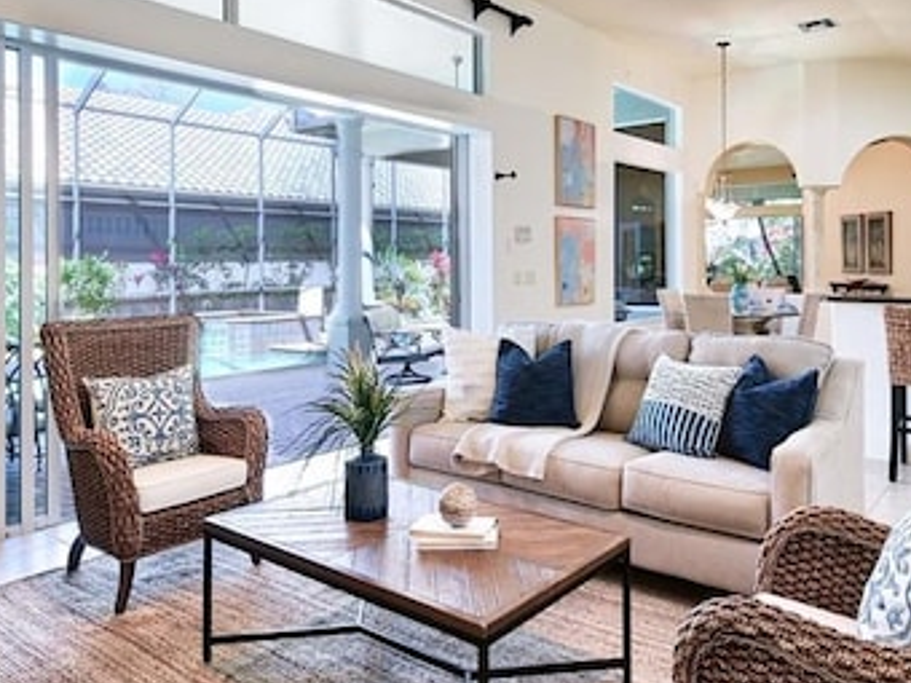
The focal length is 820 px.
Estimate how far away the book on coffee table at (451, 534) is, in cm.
251.8
